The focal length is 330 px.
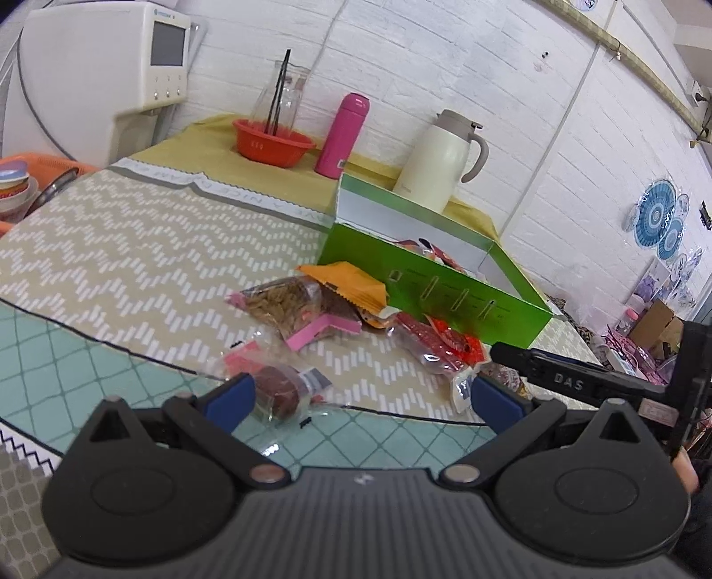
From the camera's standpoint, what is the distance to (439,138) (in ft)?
2.17

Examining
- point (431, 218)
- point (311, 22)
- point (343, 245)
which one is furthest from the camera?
point (311, 22)

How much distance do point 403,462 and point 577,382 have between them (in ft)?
0.43

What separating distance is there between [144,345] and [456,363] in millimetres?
241

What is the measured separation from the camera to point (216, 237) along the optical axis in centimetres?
31.0

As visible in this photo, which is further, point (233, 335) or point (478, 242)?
point (478, 242)

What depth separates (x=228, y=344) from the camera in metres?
0.21

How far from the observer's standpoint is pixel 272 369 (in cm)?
17.7

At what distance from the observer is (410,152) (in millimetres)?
767

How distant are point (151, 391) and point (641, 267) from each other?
64.05 inches

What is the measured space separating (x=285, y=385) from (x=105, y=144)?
0.62 metres

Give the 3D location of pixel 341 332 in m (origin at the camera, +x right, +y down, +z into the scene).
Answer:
(-0.022, 0.031, 0.277)

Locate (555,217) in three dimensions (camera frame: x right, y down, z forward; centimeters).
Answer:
(59.7, -24.8, 90.7)

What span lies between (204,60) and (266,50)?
0.501 feet

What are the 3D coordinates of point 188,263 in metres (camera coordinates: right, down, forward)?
(-0.155, -0.028, 0.257)

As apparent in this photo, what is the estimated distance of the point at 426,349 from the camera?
277 millimetres

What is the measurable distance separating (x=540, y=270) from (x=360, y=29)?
911mm

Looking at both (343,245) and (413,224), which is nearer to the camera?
(343,245)

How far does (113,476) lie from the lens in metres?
0.04

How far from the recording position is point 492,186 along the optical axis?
0.84 metres

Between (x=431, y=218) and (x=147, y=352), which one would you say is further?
(x=431, y=218)

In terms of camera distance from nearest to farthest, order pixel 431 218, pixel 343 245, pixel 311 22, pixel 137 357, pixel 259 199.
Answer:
pixel 137 357
pixel 343 245
pixel 259 199
pixel 431 218
pixel 311 22

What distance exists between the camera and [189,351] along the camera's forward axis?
0.19m
